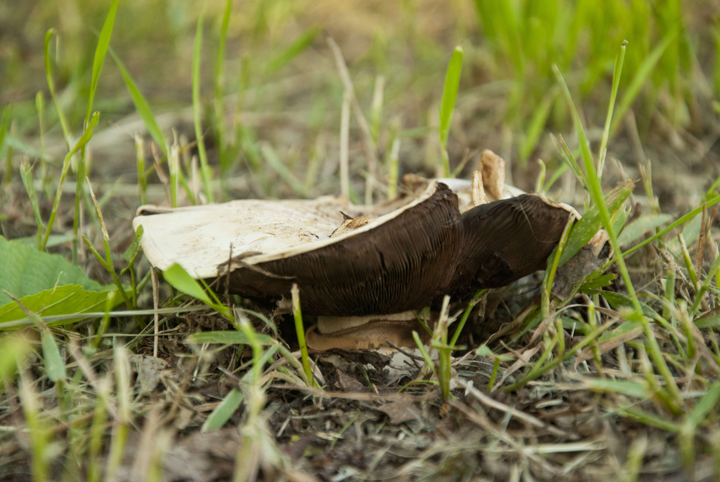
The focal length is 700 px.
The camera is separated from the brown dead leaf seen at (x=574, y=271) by 0.18 m.
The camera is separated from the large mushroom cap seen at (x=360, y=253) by 0.15 m.
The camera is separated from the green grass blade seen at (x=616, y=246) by 0.16 m.
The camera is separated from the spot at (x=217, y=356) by 0.18 m.
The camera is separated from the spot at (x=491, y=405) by 0.15 m.
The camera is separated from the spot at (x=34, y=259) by 0.19 m.
